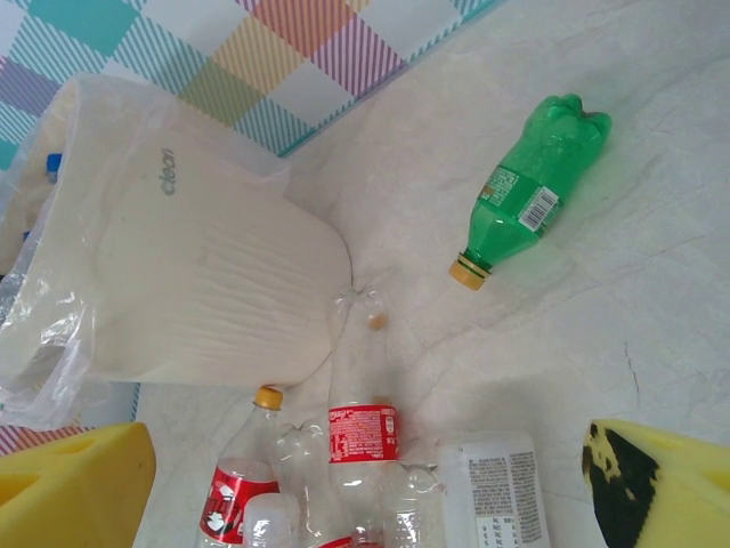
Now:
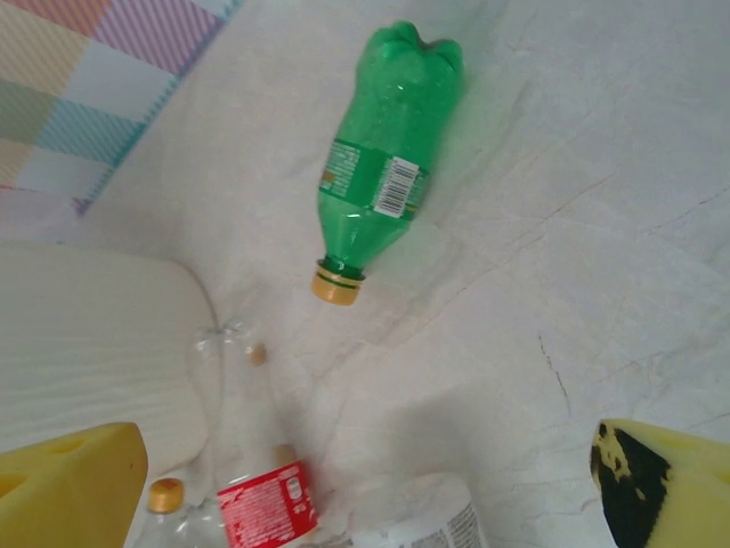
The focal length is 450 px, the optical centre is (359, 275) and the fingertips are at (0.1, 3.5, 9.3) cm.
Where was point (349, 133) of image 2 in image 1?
[513, 163]
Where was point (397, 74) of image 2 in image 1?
[560, 129]
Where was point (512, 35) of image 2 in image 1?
[652, 120]
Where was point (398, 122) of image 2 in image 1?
[552, 163]
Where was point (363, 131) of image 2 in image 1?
[524, 164]
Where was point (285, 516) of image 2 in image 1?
[379, 441]
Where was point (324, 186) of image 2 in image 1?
[483, 196]
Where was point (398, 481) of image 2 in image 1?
[477, 432]
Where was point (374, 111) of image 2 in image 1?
[537, 151]
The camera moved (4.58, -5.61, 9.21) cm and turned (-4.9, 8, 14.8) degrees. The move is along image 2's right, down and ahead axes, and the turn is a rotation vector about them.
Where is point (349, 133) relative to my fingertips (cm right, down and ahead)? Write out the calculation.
Match in image 1: (513, 163)
Lens distortion: small
Without the rotation = (513, 163) rotated by (4.9, -8, -14.8) degrees = (412, 98)
Shift in x = 412 - 349 = 63 px
Pixels from centre = 412 - 359 = 53 px
Depth = (focal length × move right - pixels from centre × move ahead) / shift = (450 × 4.58 - 53 × 9.21) / 63 = (2061 - 488.13) / 63 = 1572.87 / 63 = 25.0 cm
Right of the camera = (x - centre x) × depth / focal length = (349 - 359) × 25.0 / 450 = -0.6 cm
Down from the camera = (y - centre y) × depth / focal length = (133 - 275) × 25.0 / 450 = -7.9 cm
Offset = (right, down, depth) - fingertips = (-0.6, -7.9, 25.0) - (0.1, 3.5, 9.3) = (-0.7, -11.4, 15.7) cm
Would closing now pinch that exact spot? no
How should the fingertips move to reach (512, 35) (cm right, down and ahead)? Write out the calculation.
Match in image 1: (652, 120)
Lens distortion: small, but the point shifts too little to triangulate reliably
Estimated depth ≈ 25.4 cm
Right of the camera ≈ 8.7 cm
Down from the camera ≈ -13.7 cm
Offset = (right, down, depth) - fingertips = (8.7, -13.7, 25.4) - (0.1, 3.5, 9.3) = (8.6, -17.2, 16.1) cm
Would closing now pinch that exact spot? no
